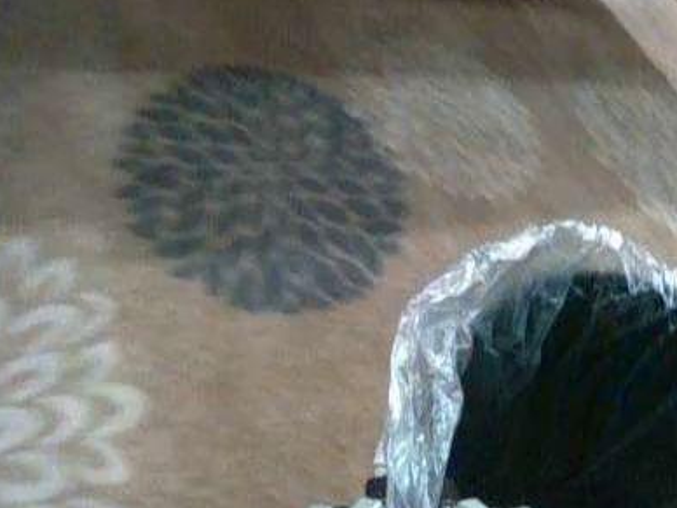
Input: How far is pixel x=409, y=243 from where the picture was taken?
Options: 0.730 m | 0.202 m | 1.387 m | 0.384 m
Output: 0.730 m
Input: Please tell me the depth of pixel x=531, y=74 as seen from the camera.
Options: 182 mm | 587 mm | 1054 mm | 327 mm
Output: 1054 mm
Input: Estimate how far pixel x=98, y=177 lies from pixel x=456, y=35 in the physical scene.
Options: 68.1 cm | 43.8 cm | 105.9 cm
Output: 68.1 cm
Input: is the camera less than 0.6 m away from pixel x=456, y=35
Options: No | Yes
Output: No
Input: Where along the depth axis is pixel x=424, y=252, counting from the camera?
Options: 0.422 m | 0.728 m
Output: 0.728 m
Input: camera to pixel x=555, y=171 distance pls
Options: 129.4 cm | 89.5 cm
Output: 89.5 cm
